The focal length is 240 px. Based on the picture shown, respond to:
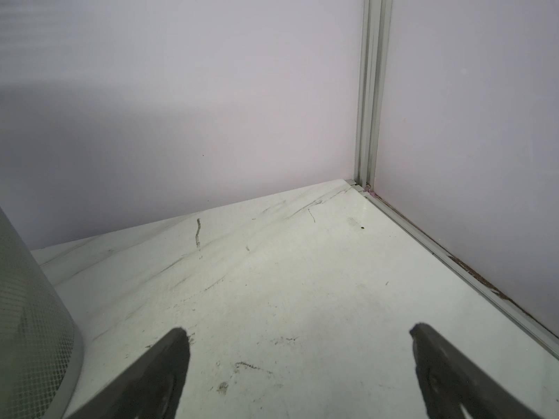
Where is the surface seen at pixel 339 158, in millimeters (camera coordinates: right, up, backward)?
(125, 98, -470)

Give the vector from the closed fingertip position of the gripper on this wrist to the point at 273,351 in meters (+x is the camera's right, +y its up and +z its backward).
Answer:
(-0.011, -0.068, -0.116)

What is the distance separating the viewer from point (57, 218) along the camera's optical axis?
386mm

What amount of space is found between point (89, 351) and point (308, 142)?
1.276ft

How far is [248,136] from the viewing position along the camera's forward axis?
0.40m

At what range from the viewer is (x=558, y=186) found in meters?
0.20

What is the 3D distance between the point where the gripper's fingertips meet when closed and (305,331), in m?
0.14

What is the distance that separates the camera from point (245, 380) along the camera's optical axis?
195mm

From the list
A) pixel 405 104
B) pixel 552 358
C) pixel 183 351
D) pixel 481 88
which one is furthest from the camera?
pixel 405 104

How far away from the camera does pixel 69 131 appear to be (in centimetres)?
34.0

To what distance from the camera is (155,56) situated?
32.4 cm

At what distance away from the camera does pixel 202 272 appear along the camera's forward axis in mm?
299

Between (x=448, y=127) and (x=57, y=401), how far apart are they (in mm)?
467

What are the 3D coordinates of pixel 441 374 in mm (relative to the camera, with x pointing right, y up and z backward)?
(52, -49, -72)

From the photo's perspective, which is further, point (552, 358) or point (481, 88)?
point (481, 88)

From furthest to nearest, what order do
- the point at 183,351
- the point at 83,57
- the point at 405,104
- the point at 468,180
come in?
the point at 405,104 → the point at 83,57 → the point at 468,180 → the point at 183,351

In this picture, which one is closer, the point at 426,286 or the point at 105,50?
the point at 426,286

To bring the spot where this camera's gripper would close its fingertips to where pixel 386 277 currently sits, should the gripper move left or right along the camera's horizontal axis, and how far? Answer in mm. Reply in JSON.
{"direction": "right", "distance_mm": 115}

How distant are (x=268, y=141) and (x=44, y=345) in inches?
13.50

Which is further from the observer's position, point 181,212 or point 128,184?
point 181,212

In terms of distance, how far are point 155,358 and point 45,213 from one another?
0.43 m

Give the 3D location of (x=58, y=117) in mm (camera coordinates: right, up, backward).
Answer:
(-287, 114, -329)

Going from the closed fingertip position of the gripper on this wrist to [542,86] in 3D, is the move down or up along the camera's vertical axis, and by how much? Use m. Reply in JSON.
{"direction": "up", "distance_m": 0.155}

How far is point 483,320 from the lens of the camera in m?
0.21

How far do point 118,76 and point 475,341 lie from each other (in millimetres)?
486

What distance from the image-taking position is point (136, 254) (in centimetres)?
34.0

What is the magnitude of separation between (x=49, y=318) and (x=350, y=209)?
350 mm
